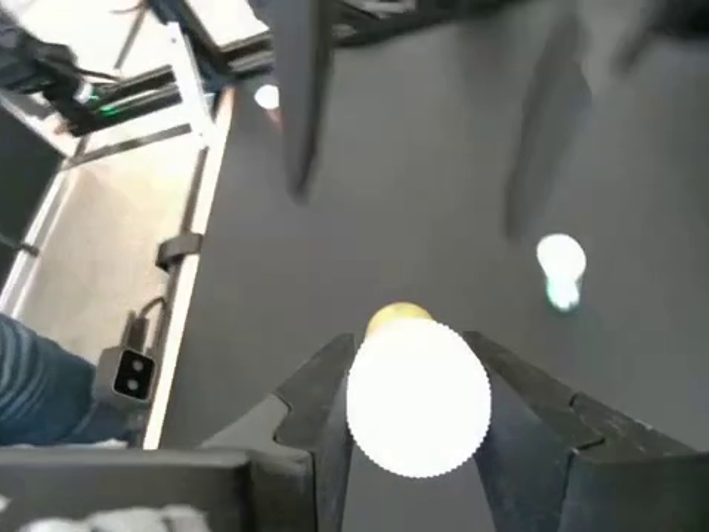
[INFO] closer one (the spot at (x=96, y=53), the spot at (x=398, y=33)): The spot at (x=398, y=33).
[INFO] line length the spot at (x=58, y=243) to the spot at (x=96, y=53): 151.4 cm.
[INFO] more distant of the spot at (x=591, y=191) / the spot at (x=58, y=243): The spot at (x=58, y=243).
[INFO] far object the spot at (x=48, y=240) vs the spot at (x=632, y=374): The spot at (x=48, y=240).
